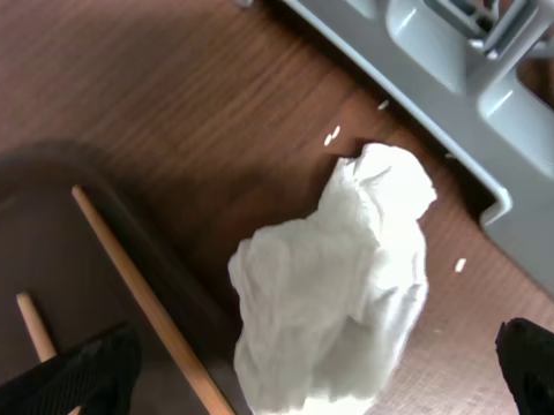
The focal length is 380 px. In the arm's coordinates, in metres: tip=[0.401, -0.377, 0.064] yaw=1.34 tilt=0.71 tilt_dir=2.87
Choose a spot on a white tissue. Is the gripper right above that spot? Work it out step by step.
White tissue: pixel (330, 283)
Spot straight below the gripper: (314, 330)
Error right in the image ~ 0.005 m
Error up in the image ~ 0.017 m
Image right, in the arm's axes = (cos(yaw), sin(yaw)) = (cos(1.34), sin(1.34)) = (0.229, 0.973)
Image up, in the arm's axes = (-sin(yaw), cos(yaw)) = (-0.973, 0.229)
Move = error right * image right + error up * image up = 0.005 * (0.229, 0.973) + 0.017 * (-0.973, 0.229) = (-0.015, 0.009) m
Goal = tip + move = (0.401, -0.377) + (-0.015, 0.009) = (0.386, -0.368) m
Distance to move = sqrt((-0.015)**2 + 0.009**2) = 0.017 m
Lined up (within 0.02 m)? 0.017 < 0.02, so yes
